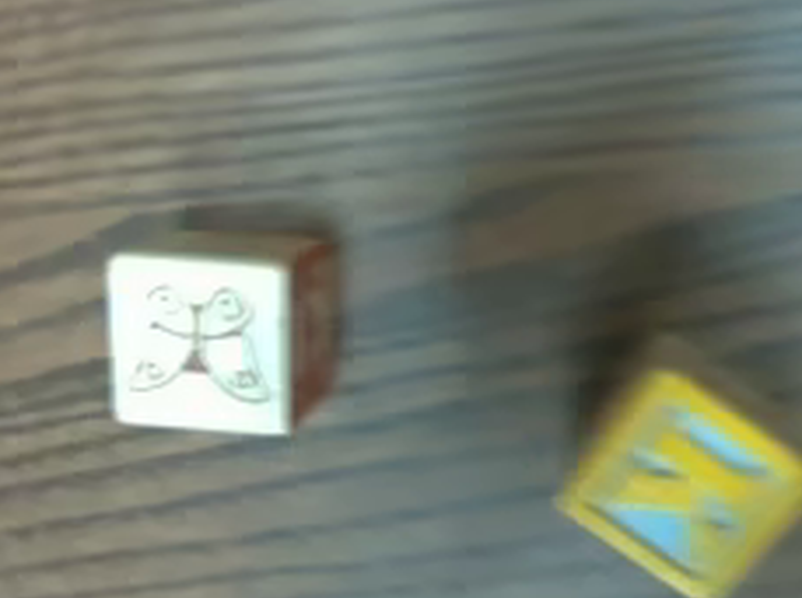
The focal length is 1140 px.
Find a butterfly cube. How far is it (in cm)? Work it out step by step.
Location: (222, 299)
Opposite edges: (110, 332), (337, 332)
Apparent span = 337 - 110 = 227 px
Physical span ≈ 4.0 cm
Depth = focal length × physical span / apparent span = 1140 × 4.0 / 227 = 20.1 cm
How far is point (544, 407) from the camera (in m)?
0.21
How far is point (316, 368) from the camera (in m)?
0.20
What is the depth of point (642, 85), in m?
0.20
